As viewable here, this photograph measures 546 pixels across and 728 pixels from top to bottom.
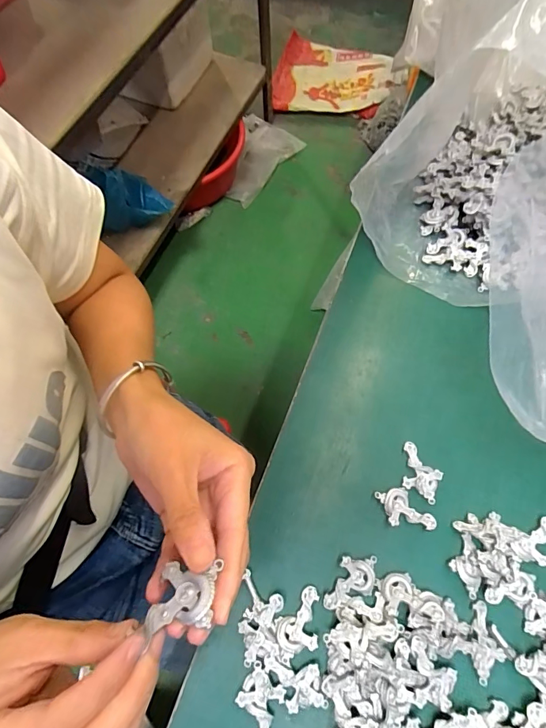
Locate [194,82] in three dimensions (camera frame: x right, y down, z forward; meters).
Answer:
(-0.265, -0.948, 1.359)

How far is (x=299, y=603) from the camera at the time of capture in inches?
12.17

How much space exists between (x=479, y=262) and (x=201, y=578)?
40.0cm

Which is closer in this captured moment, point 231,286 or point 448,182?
point 448,182

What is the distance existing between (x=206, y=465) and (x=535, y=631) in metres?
0.285

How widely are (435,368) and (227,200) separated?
118.9 centimetres

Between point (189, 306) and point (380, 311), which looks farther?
point (189, 306)

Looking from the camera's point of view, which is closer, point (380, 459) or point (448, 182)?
point (380, 459)

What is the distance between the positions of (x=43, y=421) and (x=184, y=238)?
3.859 ft

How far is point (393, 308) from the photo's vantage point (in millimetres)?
411

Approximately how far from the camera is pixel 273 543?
0.326 meters

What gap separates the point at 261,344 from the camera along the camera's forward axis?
118.2cm

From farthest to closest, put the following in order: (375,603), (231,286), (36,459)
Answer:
(231,286)
(375,603)
(36,459)

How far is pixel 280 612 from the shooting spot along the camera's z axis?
0.306 metres

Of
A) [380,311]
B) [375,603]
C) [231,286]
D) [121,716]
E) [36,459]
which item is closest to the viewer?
[121,716]

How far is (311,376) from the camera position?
0.383m

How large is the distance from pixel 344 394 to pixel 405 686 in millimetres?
222

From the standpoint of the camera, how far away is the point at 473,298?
0.416 m

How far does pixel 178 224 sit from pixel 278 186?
0.372m

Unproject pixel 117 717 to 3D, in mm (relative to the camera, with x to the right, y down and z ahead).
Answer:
(-64, 144, 164)

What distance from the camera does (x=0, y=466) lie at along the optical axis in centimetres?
24.3

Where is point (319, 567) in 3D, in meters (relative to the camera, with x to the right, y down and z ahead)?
(0.037, 0.161, 0.319)

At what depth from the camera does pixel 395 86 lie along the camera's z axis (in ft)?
4.656
